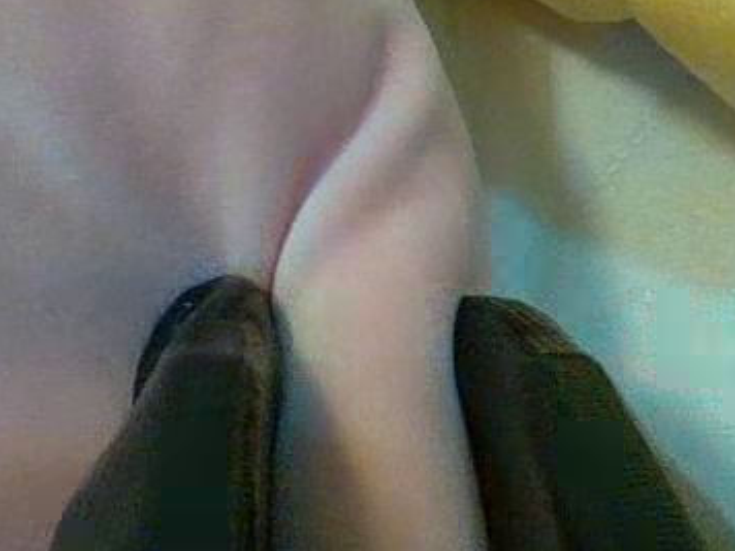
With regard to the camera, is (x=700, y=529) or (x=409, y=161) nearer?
(x=700, y=529)

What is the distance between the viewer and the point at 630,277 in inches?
5.78

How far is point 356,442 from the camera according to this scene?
8.2 cm

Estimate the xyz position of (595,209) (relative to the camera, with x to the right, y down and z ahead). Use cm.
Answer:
(4.0, -1.1, 15.2)

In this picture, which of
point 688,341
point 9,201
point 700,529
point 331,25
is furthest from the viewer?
point 688,341

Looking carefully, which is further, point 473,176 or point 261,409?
point 473,176

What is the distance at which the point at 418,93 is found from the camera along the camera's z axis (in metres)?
0.113

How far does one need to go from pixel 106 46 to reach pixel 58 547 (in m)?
0.054

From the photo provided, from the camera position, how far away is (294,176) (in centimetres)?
10.4

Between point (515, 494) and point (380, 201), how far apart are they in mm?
42

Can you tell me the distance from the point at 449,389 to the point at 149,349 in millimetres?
34

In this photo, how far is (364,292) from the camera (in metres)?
0.095

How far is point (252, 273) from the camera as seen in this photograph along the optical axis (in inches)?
4.05

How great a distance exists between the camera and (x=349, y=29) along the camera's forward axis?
0.359 feet

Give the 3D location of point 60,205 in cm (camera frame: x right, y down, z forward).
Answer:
(-3.4, -0.8, 9.1)

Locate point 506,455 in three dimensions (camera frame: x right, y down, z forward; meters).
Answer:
(0.012, 0.016, 0.075)

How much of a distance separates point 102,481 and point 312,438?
0.023 m

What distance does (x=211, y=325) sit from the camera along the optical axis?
8.6cm

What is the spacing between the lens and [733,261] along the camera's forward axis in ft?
0.481

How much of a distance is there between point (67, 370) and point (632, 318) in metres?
0.092

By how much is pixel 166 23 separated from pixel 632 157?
9.5 centimetres

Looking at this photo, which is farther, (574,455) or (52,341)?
(52,341)

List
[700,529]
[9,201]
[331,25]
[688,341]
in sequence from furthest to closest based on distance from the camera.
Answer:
[688,341] > [331,25] > [9,201] > [700,529]
